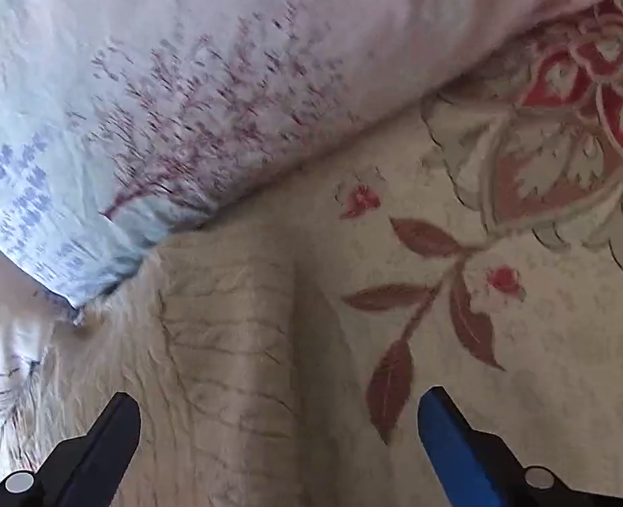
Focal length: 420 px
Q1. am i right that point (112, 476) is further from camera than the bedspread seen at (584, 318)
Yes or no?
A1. no

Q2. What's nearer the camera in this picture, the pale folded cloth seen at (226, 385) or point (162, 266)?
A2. pale folded cloth seen at (226, 385)

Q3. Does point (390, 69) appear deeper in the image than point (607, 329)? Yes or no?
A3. yes

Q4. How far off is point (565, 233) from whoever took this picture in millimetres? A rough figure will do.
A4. 127

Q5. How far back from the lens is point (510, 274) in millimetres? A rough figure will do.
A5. 135

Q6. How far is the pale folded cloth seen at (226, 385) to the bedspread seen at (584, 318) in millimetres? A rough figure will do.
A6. 125

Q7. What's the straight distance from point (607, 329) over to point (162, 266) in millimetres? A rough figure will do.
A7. 187

